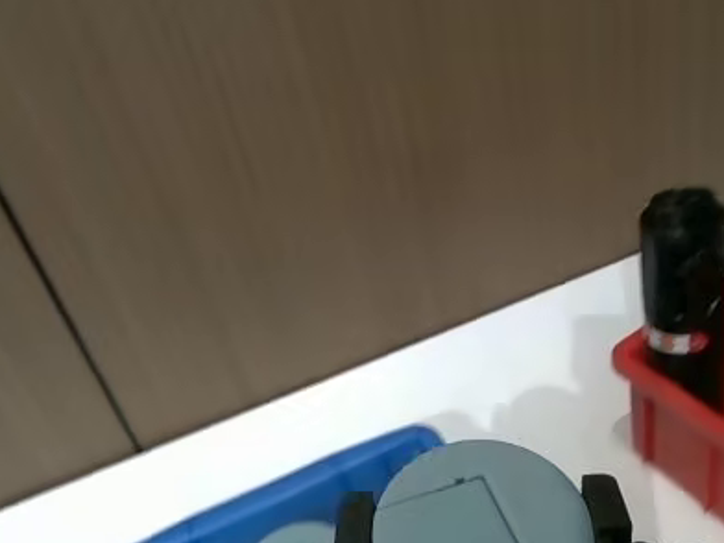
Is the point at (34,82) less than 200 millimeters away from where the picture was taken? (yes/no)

No.

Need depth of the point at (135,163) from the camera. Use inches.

Close to 17.3 inches.

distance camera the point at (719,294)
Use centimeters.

Around 33.1 centimeters.

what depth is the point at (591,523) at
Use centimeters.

It's 16.1 centimeters away.

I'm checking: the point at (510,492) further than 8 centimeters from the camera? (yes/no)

Yes.

